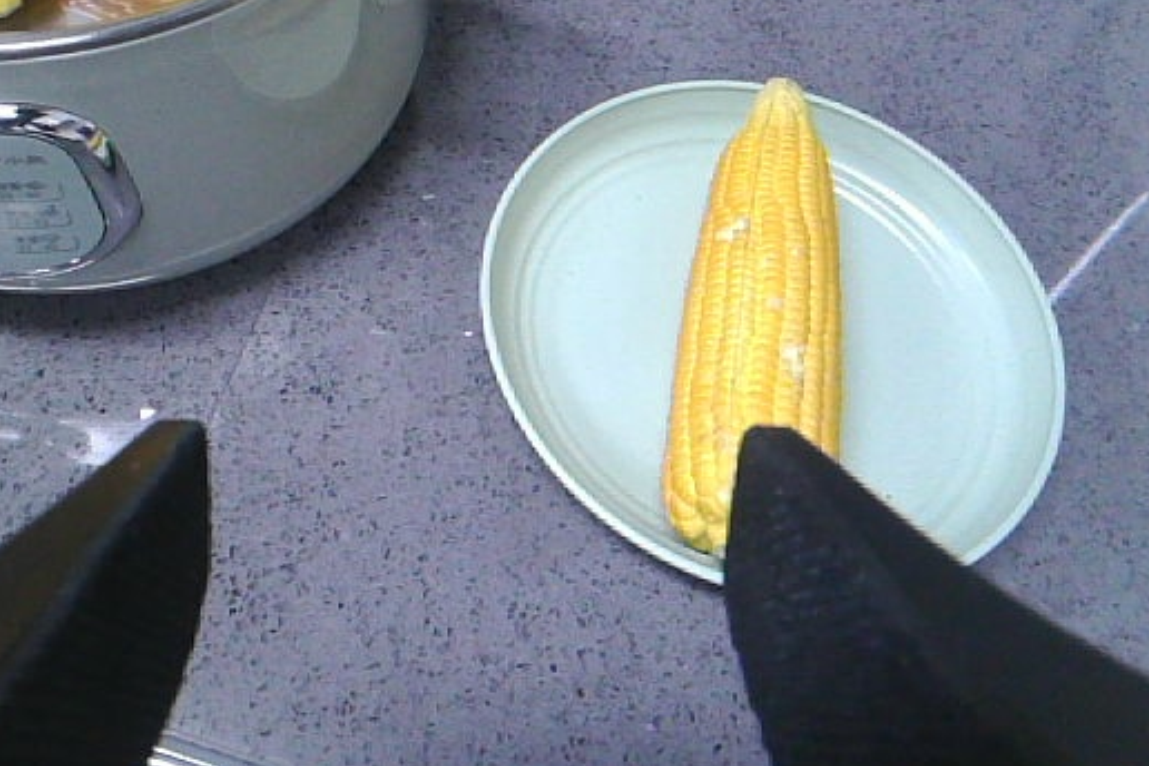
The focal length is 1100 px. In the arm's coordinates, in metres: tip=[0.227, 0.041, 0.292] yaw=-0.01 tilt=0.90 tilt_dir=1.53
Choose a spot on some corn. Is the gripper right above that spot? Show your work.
Corn: pixel (758, 352)
Spot straight below the gripper: (424, 746)
Gap right in the picture ~ 0.098 m
Gap up in the picture ~ 0.107 m
Picture right, in the arm's axes = (cos(yaw), sin(yaw)) = (cos(-0.01), sin(-0.01)) = (1.000, -0.010)
Picture up, in the arm's axes = (-sin(yaw), cos(yaw)) = (0.010, 1.000)
Move = gap right * picture right + gap up * picture up = 0.098 * (1.000, -0.010) + 0.107 * (0.010, 1.000) = (0.099, 0.106) m
New position = tip + move = (0.227, 0.041) + (0.099, 0.106) = (0.326, 0.147) m
Length of the move = sqrt(0.099**2 + 0.106**2) = 0.145 m
Lined up (within 0.02 m)? 0.145 >= 0.02, so no
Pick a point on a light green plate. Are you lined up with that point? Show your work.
Light green plate: pixel (951, 330)
Spot straight below the gripper: (424, 746)
Gap right in the picture ~ 0.182 m
Gap up in the picture ~ 0.136 m
Picture right, in the arm's axes = (cos(yaw), sin(yaw)) = (cos(-0.01), sin(-0.01)) = (1.000, -0.010)
Picture up, in the arm's axes = (-sin(yaw), cos(yaw)) = (0.010, 1.000)
Move = gap right * picture right + gap up * picture up = 0.182 * (1.000, -0.010) + 0.136 * (0.010, 1.000) = (0.183, 0.134) m
New position = tip + move = (0.227, 0.041) + (0.183, 0.134) = (0.410, 0.175) m
Length of the move = sqrt(0.183**2 + 0.134**2) = 0.227 m
Lined up (within 0.02 m)? 0.227 >= 0.02, so no
